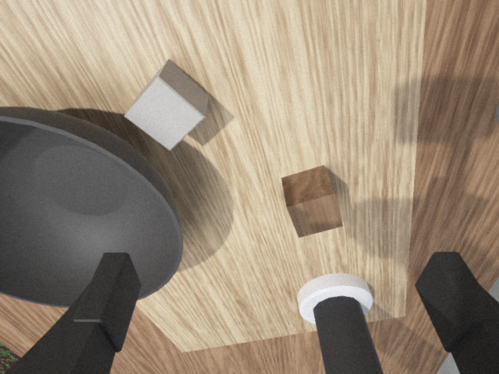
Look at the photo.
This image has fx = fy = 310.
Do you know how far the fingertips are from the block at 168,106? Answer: 128 mm
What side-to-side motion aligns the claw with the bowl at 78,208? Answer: 169 mm left
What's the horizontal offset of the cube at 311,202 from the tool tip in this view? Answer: 38 mm right
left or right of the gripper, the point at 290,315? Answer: right
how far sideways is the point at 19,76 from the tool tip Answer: 169 mm left
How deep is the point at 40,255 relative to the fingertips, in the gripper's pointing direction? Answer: 111 mm
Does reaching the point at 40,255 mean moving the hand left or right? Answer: left
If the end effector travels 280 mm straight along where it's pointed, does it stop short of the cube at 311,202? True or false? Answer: false
